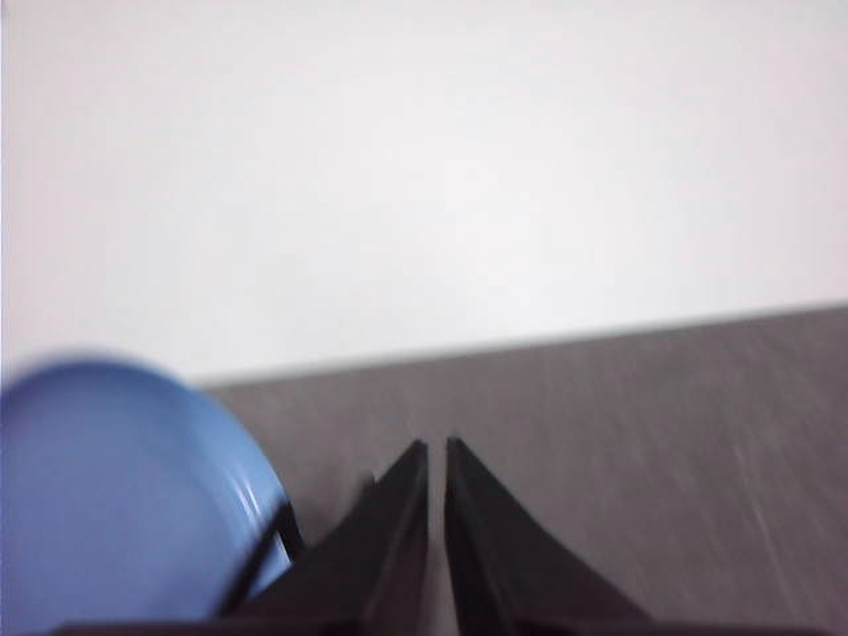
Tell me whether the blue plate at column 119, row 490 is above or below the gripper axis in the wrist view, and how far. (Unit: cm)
13.9 centimeters down.
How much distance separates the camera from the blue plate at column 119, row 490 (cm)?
33.3 centimeters.
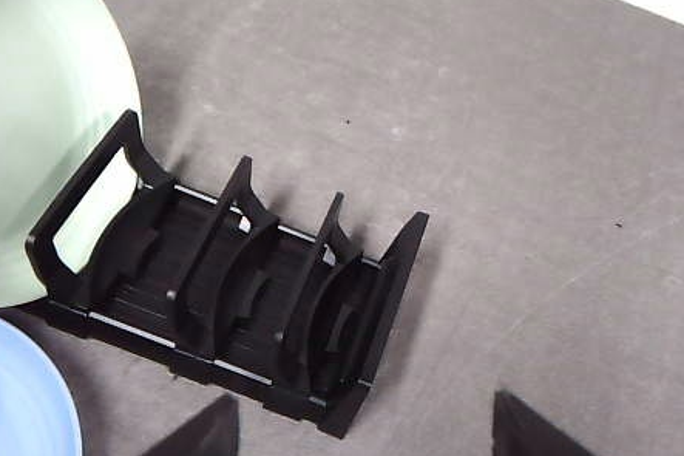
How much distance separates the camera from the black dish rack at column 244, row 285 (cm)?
43.2 centimeters.
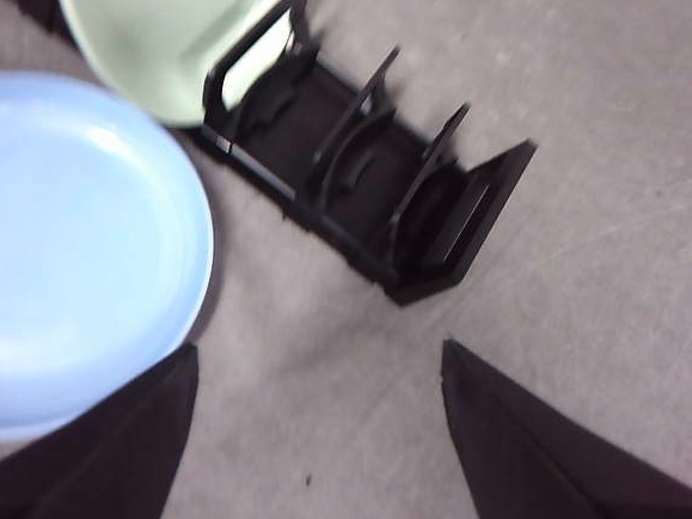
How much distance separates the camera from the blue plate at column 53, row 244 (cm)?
31.9 centimeters.
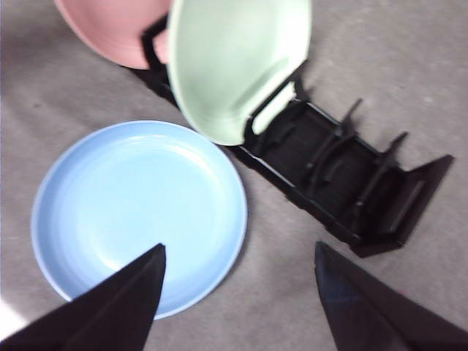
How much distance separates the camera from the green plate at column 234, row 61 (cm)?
35.4 centimeters.
